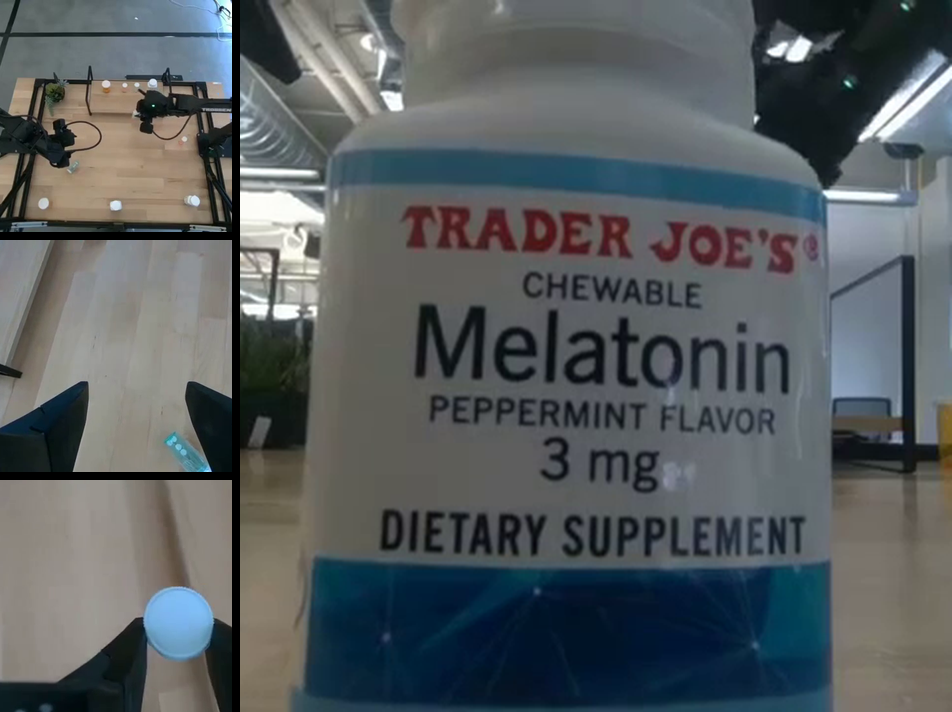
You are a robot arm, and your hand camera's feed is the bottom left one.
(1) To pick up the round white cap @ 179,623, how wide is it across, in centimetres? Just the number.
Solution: 2.6
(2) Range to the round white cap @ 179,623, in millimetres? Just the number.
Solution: 95
